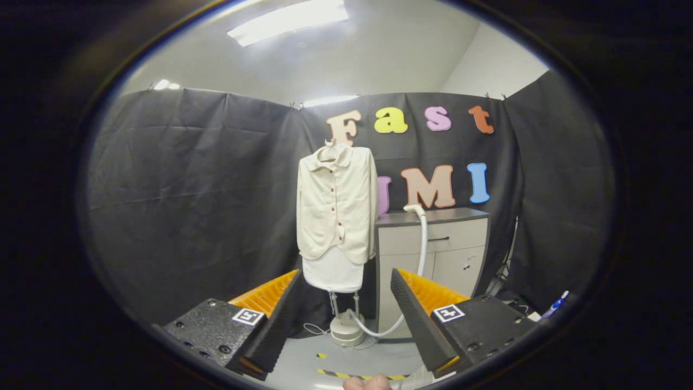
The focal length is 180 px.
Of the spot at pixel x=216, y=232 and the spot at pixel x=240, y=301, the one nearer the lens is the spot at pixel x=240, y=301.
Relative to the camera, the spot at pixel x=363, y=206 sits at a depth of 77.2 cm.
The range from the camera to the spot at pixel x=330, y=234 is 80.6 cm.
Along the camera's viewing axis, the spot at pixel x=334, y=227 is 80.2 cm out.
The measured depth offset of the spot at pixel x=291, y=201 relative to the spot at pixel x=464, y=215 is 39.2 cm.
